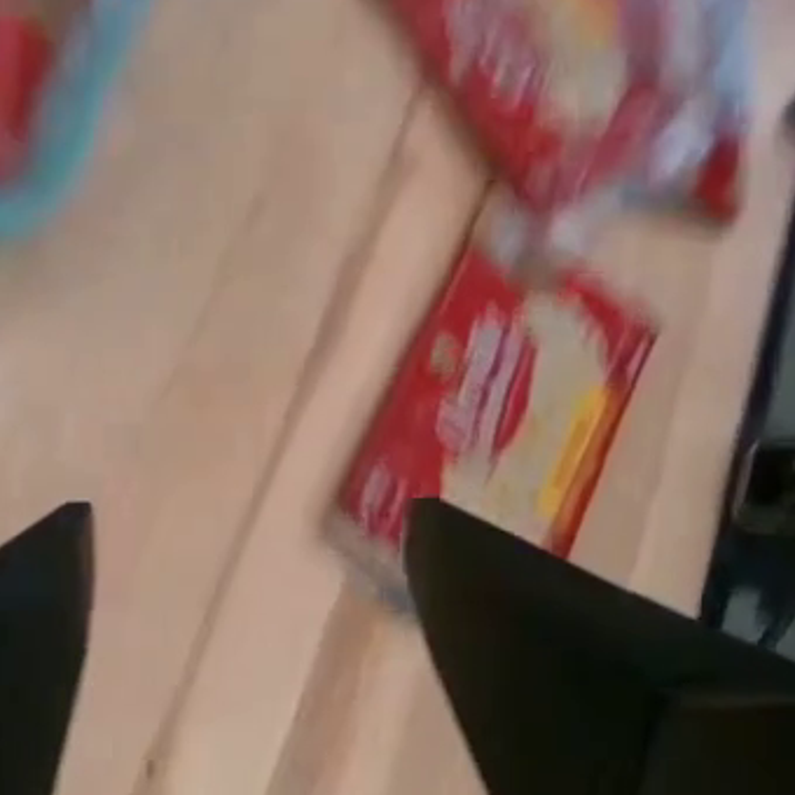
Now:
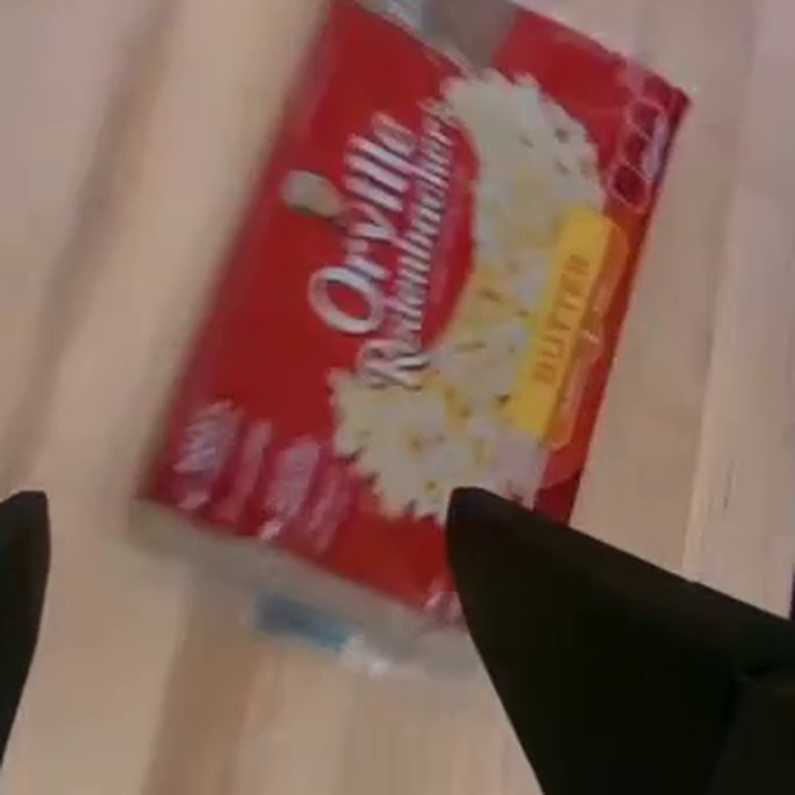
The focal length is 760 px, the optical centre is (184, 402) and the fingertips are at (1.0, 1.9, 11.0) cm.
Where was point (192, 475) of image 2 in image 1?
[365, 507]
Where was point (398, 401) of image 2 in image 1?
[477, 483]
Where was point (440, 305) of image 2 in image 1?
[506, 430]
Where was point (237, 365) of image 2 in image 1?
[391, 446]
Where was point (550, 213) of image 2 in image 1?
[572, 386]
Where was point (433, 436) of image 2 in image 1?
[494, 506]
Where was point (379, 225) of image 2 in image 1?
[478, 379]
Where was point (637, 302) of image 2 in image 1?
[616, 447]
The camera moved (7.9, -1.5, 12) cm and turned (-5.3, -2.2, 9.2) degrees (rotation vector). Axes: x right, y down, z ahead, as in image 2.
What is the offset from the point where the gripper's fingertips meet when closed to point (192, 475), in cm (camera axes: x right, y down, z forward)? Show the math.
Same point in image 1: (365, 507)
Lens distortion: small
With the camera's turn undone = (365, 507) rotated by (5.3, 2.2, -9.2) degrees = (404, 404)
Disparity in x = 404 - 192 = 212 px
Pixels from centre = 404 - 184 = 220 px
Depth = (focal length * move right - pixels from centre * move ahead) / disparity = (760 * 7.9 - 220 * 12) / 212 = (6004 - 2640) / 212 = 3364 / 212 = 15.9 cm
Right of the camera = (x - centre x) * depth / focal length = (192 - 184) * 15.9 / 760 = 0.2 cm
Down from the camera = (y - centre y) * depth / focal length = (475 - 402) * 15.9 / 760 = 1.5 cm
Offset = (right, down, depth) - fingertips = (0.2, 1.5, 15.9) - (1.0, 1.9, 11.0) = (-0.8, -0.4, 4.9) cm
Between the fingers? no
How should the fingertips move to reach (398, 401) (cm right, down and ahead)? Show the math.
Same point in image 1: (477, 483)
Lens distortion: small
With the camera's turn undone = (477, 483) rotated by (5.3, 2.2, -9.2) degrees = (514, 363)
Disparity in x = 514 - 398 = 116 px
Pixels from centre = 514 - 184 = 330 px
Depth = (focal length * move right - pixels from centre * move ahead) / disparity = (760 * 7.9 - 330 * 12) / 116 = (6004 - 3960) / 116 = 2044 / 116 = 17.6 cm
Right of the camera = (x - centre x) * depth / focal length = (398 - 184) * 17.6 / 760 = 5.0 cm
Down from the camera = (y - centre y) * depth / focal length = (401 - 402) * 17.6 / 760 = 0.0 cm
Offset = (right, down, depth) - fingertips = (5.0, 0.0, 17.6) - (1.0, 1.9, 11.0) = (4.0, -1.9, 6.6) cm
Between the fingers? no
